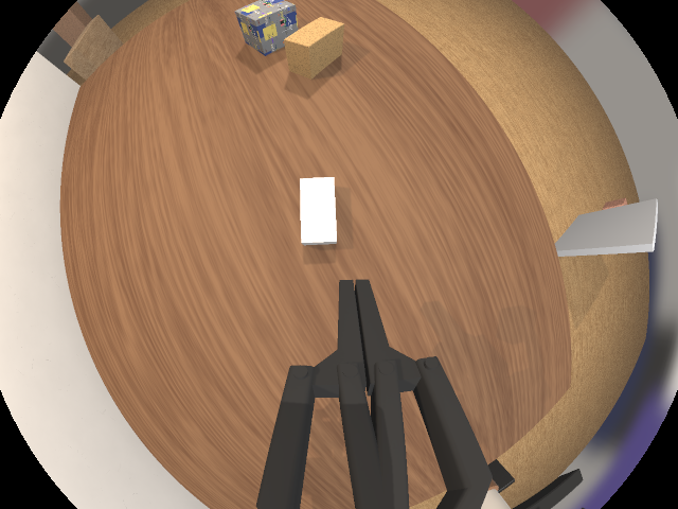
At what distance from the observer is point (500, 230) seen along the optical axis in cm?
23.3

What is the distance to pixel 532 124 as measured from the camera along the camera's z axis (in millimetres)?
937

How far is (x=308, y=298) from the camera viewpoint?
220 mm

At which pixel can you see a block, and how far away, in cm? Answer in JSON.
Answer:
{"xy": [318, 211], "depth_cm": 19.9}

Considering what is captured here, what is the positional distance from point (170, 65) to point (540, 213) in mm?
663

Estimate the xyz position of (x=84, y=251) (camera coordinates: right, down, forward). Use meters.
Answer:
(-0.422, -0.004, 0.203)

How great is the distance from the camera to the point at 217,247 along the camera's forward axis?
0.217 m

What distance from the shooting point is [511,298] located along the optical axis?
231 mm

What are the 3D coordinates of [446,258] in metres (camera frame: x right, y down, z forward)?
(0.117, 0.004, 0.228)

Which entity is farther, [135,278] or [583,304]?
[583,304]

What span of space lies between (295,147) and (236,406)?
307 millimetres

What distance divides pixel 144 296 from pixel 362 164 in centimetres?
30.9

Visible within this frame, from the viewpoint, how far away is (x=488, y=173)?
236 millimetres

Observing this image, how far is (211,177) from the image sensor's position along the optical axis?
8.63 inches

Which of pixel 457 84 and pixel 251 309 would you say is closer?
pixel 251 309

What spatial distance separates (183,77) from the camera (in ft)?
0.728

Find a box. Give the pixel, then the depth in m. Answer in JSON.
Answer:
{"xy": [314, 47], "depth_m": 0.179}

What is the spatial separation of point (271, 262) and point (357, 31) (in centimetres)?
37.8

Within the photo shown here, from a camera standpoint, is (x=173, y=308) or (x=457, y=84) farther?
(x=457, y=84)
